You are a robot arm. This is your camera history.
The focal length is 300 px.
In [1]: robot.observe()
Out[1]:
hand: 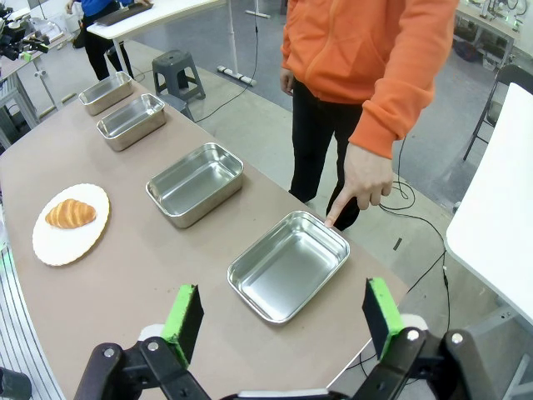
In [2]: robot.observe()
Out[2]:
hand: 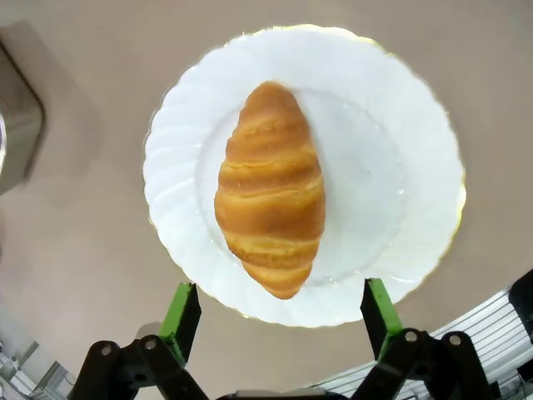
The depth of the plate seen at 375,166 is 7.1 inches.
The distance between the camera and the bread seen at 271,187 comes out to 6.2 inches.
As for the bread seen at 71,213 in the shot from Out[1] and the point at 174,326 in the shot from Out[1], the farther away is the bread seen at 71,213 in the shot from Out[1].
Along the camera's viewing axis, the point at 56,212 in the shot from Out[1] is 21.9 inches out.
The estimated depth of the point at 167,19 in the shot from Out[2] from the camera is 6.5 inches.
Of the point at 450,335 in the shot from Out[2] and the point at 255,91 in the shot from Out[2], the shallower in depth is the point at 450,335 in the shot from Out[2].
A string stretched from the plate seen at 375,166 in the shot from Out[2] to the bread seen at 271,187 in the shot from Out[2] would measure 2.8 inches.
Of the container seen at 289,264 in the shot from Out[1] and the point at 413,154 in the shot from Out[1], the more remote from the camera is the point at 413,154 in the shot from Out[1].
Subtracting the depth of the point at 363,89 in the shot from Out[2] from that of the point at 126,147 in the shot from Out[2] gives 2.2 inches.
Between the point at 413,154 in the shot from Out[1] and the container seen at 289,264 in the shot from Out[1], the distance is 70.8 inches.
